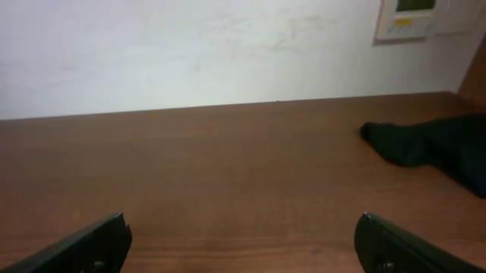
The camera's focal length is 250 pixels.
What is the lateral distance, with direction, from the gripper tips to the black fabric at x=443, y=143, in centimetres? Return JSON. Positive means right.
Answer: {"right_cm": 32.1}
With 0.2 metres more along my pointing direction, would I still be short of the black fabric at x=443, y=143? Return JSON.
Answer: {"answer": true}
